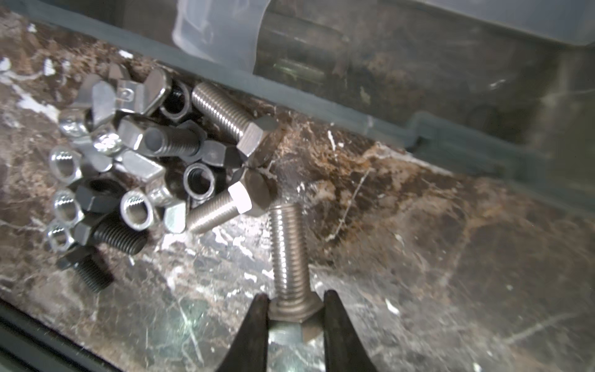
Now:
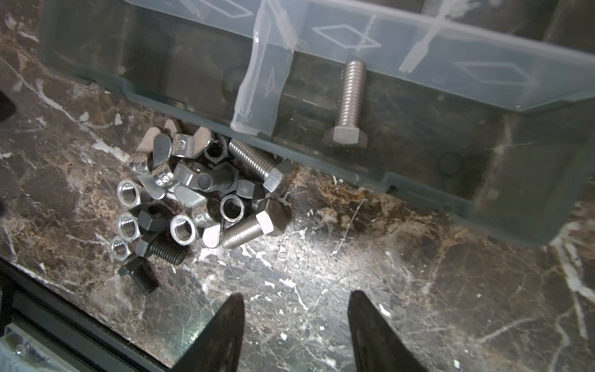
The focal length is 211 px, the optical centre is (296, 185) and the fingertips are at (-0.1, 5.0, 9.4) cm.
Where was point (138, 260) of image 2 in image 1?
[84, 250]
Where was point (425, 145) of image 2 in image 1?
[451, 96]
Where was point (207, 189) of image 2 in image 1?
[158, 151]
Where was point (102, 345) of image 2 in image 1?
[48, 351]
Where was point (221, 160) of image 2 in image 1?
[182, 117]
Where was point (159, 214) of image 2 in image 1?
[108, 191]
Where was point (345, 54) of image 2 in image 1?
out of view
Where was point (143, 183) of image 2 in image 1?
[82, 151]
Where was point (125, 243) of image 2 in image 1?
[66, 229]
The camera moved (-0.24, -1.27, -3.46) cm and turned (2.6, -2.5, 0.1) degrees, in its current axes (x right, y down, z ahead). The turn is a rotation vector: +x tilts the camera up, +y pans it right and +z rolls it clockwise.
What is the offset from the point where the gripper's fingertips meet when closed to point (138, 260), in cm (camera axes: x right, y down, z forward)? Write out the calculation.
In image 1: (84, 250)
Lens distortion: small
With the camera's turn undone = (84, 250) rotated by (-2.6, 2.5, -0.1) degrees = (99, 258)
Parallax in x = 99 - 138 = -39 px
Pixels from centre = 99 - 296 = -197 px
Depth = (focal length × move right - pixels from centre × move ahead) / parallax = (211 × (-0.24) - (-197) × (-3.46)) / (-39) = (-50.64 - 681.62) / (-39) = -732.26 / (-39) = 18.8 cm
Right of the camera ≈ -14.2 cm
Down from the camera ≈ 6.3 cm
Offset = (right, down, depth) - fingertips = (-14.2, 6.3, 18.8) - (-0.1, 5.0, 9.4) = (-14.1, 1.3, 9.4) cm
Between the fingers? no
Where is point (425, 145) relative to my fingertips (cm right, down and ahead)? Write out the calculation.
In image 1: (451, 96)
Lens distortion: small
With the camera's turn undone = (451, 96) rotated by (-2.6, 2.5, -0.1) degrees = (462, 104)
Parallax in y = 104 - 145 = -41 px
Pixels from centre = 104 - 185 = -81 px
Depth = (focal length × move down - pixels from centre × move ahead) / parallax = (211 × (-1.27) - (-81) × (-3.46)) / (-41) = (-267.97 - 280.26) / (-41) = -548.23 / (-41) = 13.4 cm
Right of the camera = (x - centre x) × depth / focal length = (425 - 296) × 13.4 / 211 = 8.2 cm
Down from the camera = (y - centre y) × depth / focal length = (145 - 185) × 13.4 / 211 = -2.5 cm
Offset = (right, down, depth) - fingertips = (8.2, -2.5, 13.4) - (-0.1, 5.0, 9.4) = (8.3, -7.5, 4.0) cm
Between the fingers? no
